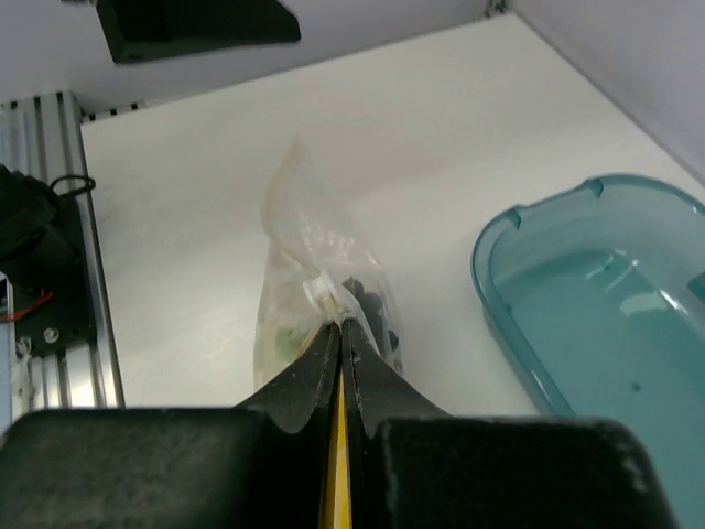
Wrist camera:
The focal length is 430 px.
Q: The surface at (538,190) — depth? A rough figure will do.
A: 53cm
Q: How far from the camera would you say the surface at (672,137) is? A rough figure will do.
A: 57cm
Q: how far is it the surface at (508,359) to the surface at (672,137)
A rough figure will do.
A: 42cm
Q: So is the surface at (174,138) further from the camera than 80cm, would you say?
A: no
